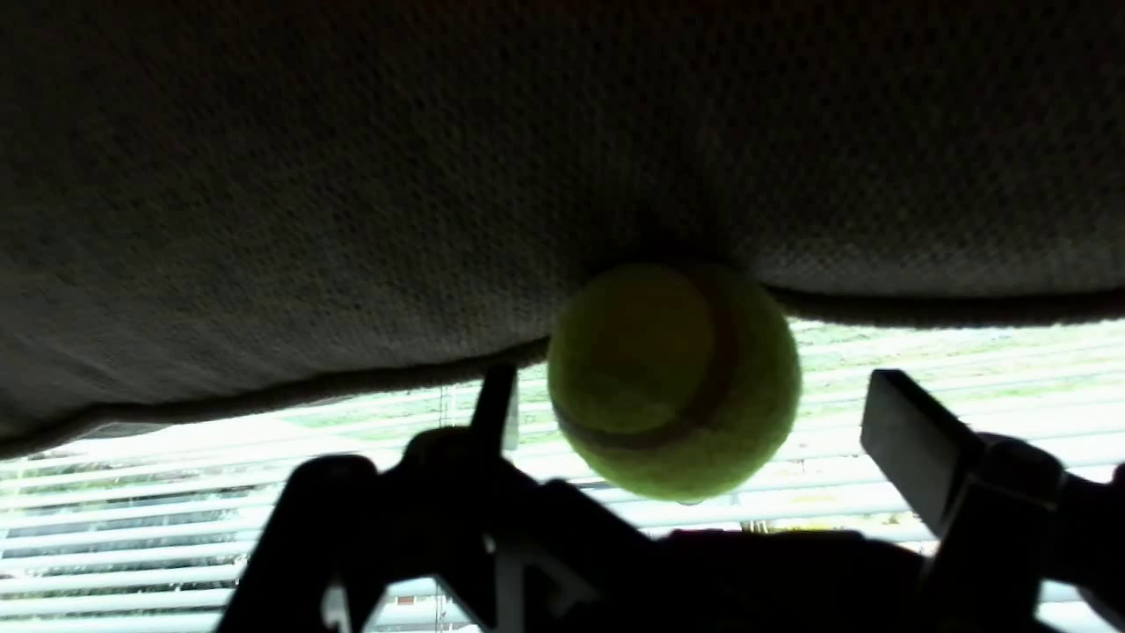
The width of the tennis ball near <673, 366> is 2.3 in.
